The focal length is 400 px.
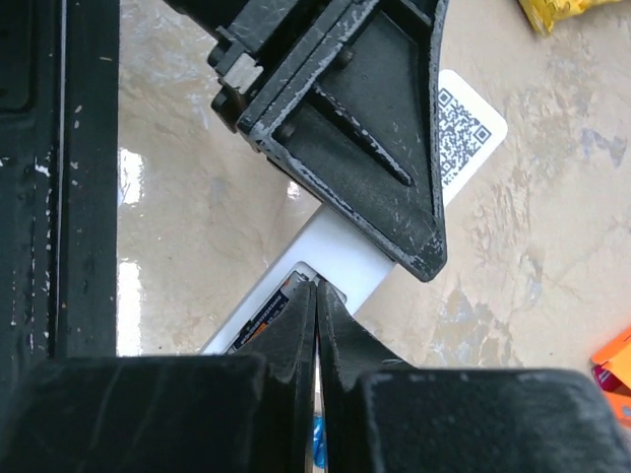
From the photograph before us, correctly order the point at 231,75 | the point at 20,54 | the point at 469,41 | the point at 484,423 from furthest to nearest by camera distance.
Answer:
the point at 469,41 → the point at 20,54 → the point at 231,75 → the point at 484,423

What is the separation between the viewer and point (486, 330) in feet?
1.113

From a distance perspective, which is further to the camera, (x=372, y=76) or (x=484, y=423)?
(x=372, y=76)

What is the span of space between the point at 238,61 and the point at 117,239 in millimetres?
216

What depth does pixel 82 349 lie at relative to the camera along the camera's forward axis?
27.1 cm

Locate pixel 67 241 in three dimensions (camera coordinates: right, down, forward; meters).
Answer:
(-0.170, 0.003, 0.274)

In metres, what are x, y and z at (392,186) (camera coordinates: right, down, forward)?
(0.026, -0.017, 0.137)

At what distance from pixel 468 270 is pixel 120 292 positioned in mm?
275

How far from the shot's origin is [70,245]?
10.79 inches

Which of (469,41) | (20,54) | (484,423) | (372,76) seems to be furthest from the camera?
(469,41)

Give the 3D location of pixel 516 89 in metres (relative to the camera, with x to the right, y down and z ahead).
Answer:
(0.186, -0.136, 0.366)

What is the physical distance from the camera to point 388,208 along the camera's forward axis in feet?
0.453

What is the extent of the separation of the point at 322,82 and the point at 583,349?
0.372m

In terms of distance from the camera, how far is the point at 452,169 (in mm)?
145

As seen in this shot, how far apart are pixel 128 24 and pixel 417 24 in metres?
0.254

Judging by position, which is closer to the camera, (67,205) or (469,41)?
(67,205)

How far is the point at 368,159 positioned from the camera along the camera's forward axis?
135 millimetres

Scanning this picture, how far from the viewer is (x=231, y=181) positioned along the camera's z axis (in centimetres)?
30.1

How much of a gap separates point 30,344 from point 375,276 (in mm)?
243

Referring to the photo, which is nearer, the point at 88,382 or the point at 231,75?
the point at 88,382

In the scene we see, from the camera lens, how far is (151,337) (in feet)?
0.918

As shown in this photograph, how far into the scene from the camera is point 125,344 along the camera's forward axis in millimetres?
276
